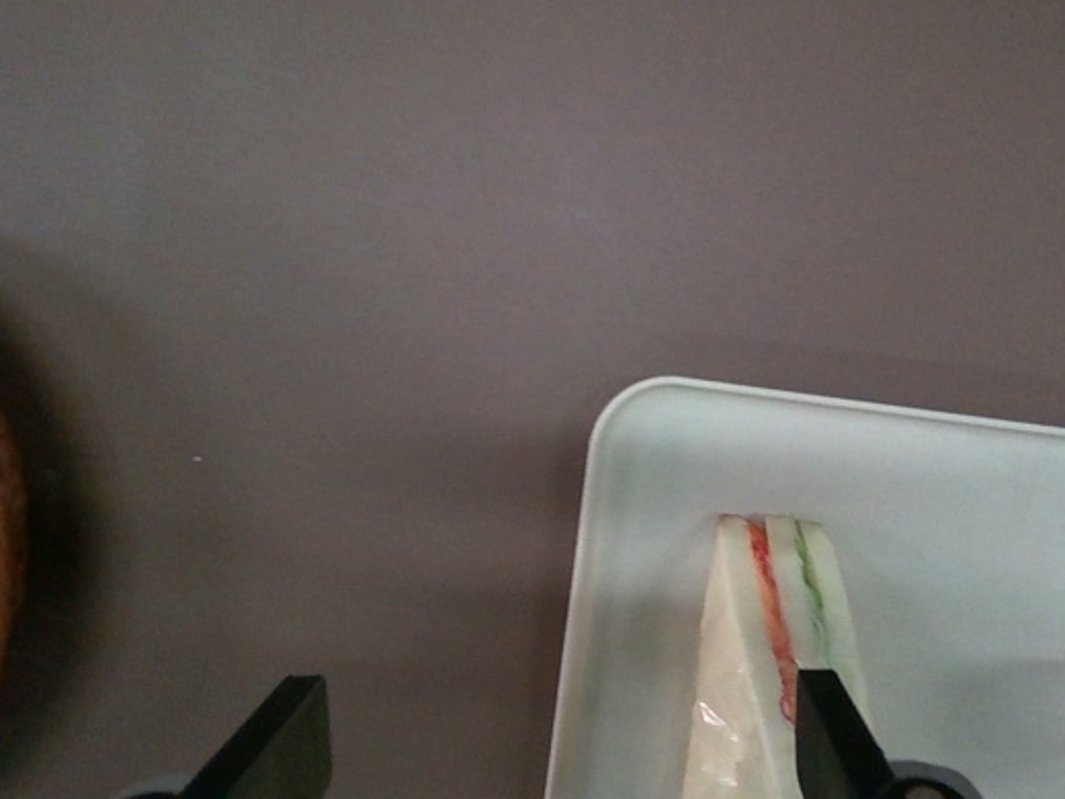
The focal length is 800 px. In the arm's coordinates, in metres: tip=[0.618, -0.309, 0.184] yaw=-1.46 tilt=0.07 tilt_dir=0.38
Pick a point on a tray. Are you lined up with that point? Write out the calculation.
Tray: at (980, 525)
Where the gripper would land: (593, 475)
Error right in the image: about 0.167 m
Error up in the image: about -0.025 m
Image right, in the arm's axes = (cos(yaw), sin(yaw)) = (cos(-1.46), sin(-1.46)) = (0.111, -0.994)
Image up, in the arm's axes = (-sin(yaw), cos(yaw)) = (0.994, 0.111)
Move = error right * image right + error up * image up = 0.167 * (0.111, -0.994) + (-0.025) * (0.994, 0.111) = (-0.006, -0.169) m
Goal = tip + move = (0.618, -0.309) + (-0.006, -0.169) = (0.612, -0.478) m
Distance to move = sqrt((-0.006)^2 + (-0.169)^2) = 0.169 m
Lined up (within 0.02 m)? 0.169 >= 0.02, so no
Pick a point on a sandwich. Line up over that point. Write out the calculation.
Sandwich: at (754, 711)
Where the gripper would land: (593, 475)
Error right in the image: about 0.060 m
Error up in the image: about -0.076 m
Image right, in the arm's axes = (cos(yaw), sin(yaw)) = (cos(-1.46), sin(-1.46)) = (0.111, -0.994)
Image up, in the arm's axes = (-sin(yaw), cos(yaw)) = (0.994, 0.111)
Move = error right * image right + error up * image up = 0.060 * (0.111, -0.994) + (-0.076) * (0.994, 0.111) = (-0.069, -0.068) m
Goal = tip + move = (0.618, -0.309) + (-0.069, -0.068) = (0.549, -0.377) m
Distance to move = sqrt((-0.069)^2 + (-0.068)^2) = 0.097 m
Already lined up (within 0.02 m)? 0.097 >= 0.02, so no
